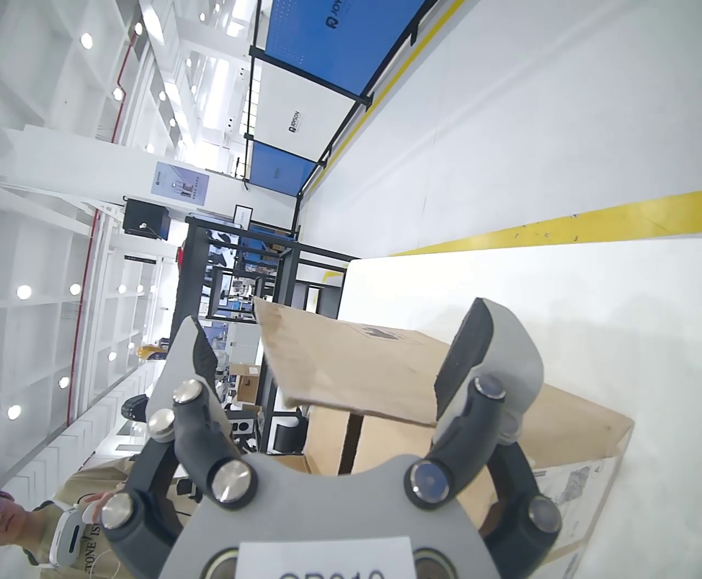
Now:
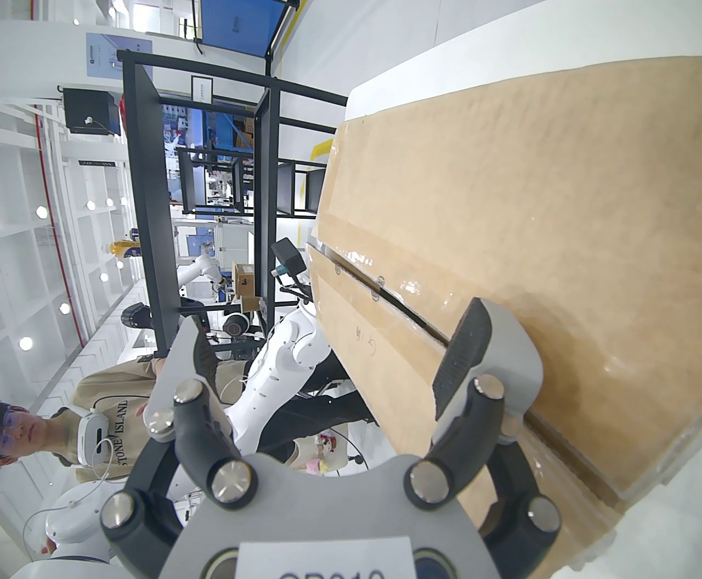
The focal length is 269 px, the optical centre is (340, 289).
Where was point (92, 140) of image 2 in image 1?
[140, 238]
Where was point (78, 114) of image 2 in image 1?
[135, 220]
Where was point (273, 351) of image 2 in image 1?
hidden
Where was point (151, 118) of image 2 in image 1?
[202, 251]
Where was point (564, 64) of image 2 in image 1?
[479, 288]
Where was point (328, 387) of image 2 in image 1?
hidden
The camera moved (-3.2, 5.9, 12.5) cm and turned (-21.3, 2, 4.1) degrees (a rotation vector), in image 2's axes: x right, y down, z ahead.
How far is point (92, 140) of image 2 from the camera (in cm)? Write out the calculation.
Same point in image 1: (140, 238)
Lens distortion: too large to triangulate
Depth by eye ≈ 368.0 cm
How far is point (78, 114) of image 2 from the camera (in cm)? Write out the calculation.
Same point in image 1: (135, 220)
Lens distortion: too large to triangulate
Depth by eye ≈ 299.8 cm
